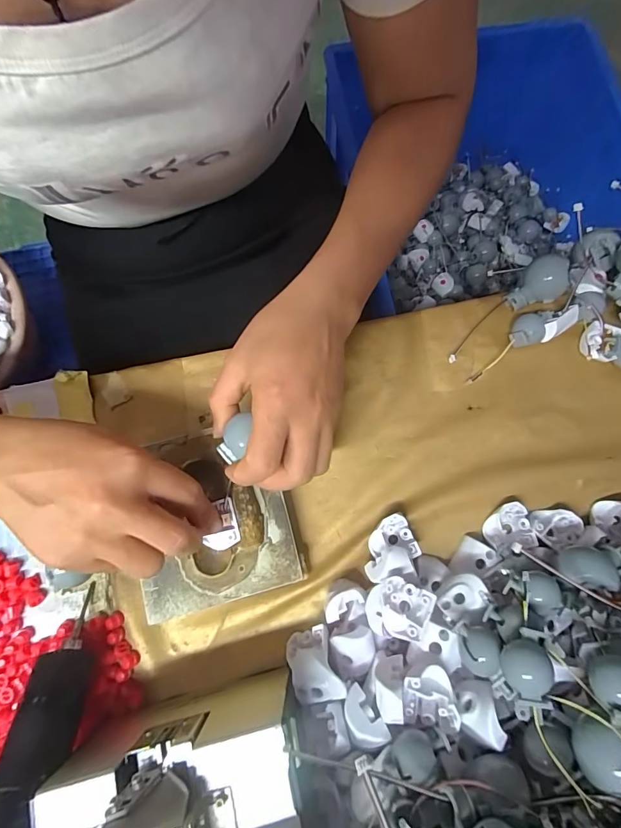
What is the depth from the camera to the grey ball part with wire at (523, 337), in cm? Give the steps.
Edges: (466, 380), (578, 320)
Real size across the view ≈ 10.2 cm
Apparent size = √((578 − 466)² + (380 − 320)²) = 127 px
Focal length ≈ 410 px
Distance from the camera = focal length × real size / apparent size = 410 × 10.2 / 127 = 32.9 cm
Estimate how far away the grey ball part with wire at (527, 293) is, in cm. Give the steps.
Edges: (563, 253), (453, 363)
Real size across the view ≈ 12.5 cm
Apparent size = √((563 − 453)² + (363 − 253)²) = 156 px
Distance from the camera = focal length × real size / apparent size = 410 × 12.5 / 156 = 32.9 cm
